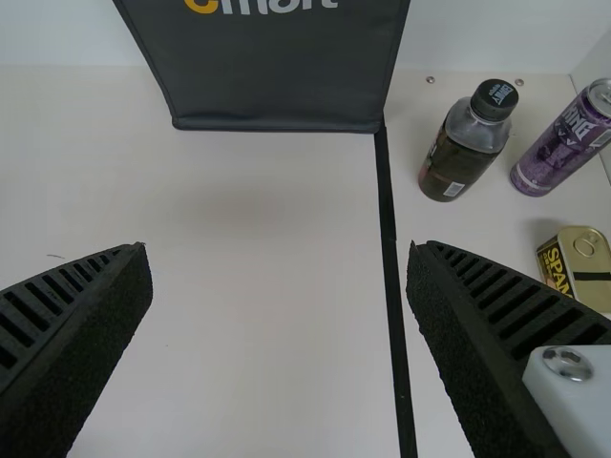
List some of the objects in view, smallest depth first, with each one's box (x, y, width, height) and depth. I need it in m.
- dark plastic bottle: [419, 79, 99, 123]; 0.380 m
- purple drink can: [510, 79, 101, 118]; 0.387 m
- yellow spam can: [537, 226, 74, 87]; 0.414 m
- black emart bag: [114, 0, 295, 133]; 0.442 m

